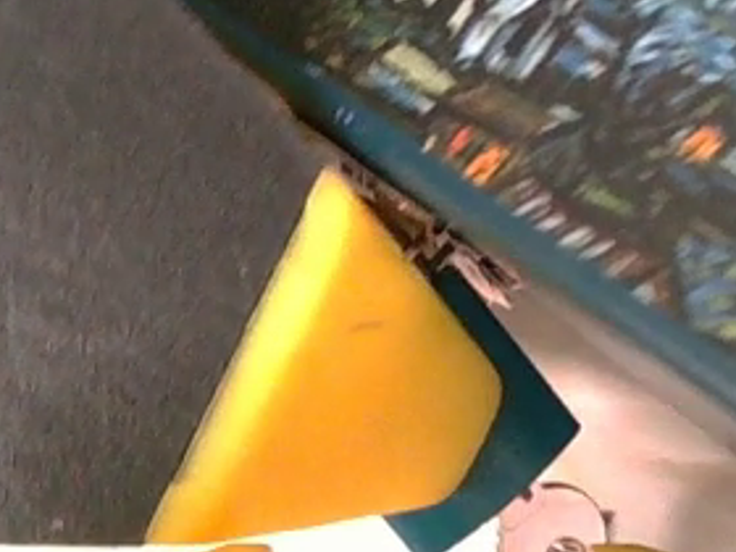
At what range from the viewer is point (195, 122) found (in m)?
0.087

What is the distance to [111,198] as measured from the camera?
8.5 centimetres

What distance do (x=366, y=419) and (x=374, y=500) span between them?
1.1 centimetres

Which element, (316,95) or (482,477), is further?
(482,477)

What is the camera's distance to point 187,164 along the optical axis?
8.7 cm

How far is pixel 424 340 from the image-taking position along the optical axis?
0.104m

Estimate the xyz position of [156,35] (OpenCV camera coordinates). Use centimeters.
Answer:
(-1.7, -2.0, 8.5)

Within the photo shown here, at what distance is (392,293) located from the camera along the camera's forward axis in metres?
0.098

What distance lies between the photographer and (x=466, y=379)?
0.113 m

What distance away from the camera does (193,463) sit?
89 millimetres

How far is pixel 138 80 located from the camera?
0.279 feet

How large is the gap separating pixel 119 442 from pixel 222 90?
0.099 feet

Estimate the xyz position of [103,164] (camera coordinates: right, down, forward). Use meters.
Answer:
(-0.021, -0.009, 0.084)

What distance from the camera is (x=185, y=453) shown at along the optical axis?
0.292ft

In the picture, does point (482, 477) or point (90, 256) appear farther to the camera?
point (482, 477)

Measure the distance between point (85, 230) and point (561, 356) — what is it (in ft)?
0.339

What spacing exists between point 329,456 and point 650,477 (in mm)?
78

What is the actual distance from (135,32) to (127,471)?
0.118ft

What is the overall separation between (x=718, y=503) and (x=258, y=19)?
10.2 centimetres

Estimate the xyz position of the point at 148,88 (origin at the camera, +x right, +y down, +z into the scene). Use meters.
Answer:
(-0.018, -0.016, 0.085)
